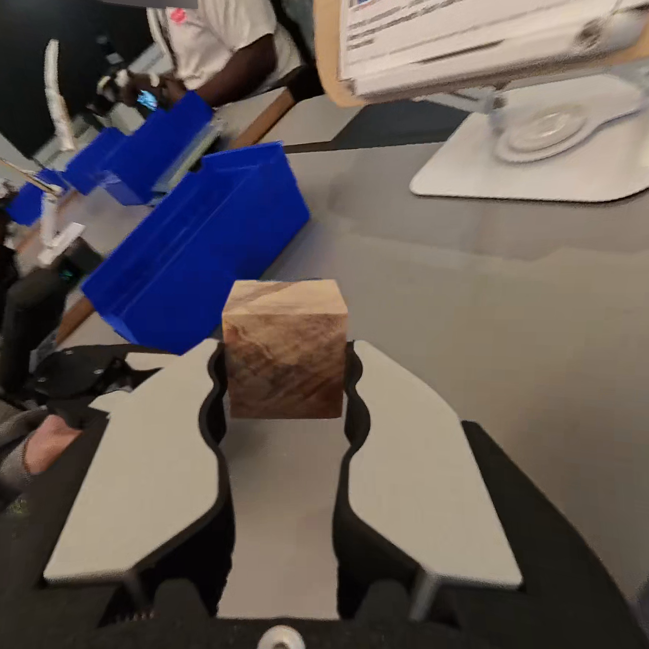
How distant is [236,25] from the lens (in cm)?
118.6

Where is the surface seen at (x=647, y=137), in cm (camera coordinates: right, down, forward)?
(25.1, -14.2, 36.5)

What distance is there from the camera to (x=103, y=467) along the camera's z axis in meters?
0.073

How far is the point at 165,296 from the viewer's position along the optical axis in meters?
0.444

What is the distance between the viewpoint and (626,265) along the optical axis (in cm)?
30.1

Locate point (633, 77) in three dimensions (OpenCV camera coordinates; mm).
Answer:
(222, -176, 344)

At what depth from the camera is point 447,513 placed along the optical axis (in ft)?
0.230

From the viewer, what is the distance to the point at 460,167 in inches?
18.45

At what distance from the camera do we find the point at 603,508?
0.689 ft

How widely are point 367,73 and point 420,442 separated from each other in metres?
0.388

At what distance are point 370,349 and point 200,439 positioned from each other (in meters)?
0.058

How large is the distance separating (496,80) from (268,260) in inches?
12.02

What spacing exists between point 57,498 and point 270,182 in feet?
1.584

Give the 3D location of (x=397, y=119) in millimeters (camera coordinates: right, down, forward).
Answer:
(98, -287, 634)

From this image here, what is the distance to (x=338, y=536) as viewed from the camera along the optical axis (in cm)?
7.1

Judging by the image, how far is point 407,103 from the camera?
0.650 meters
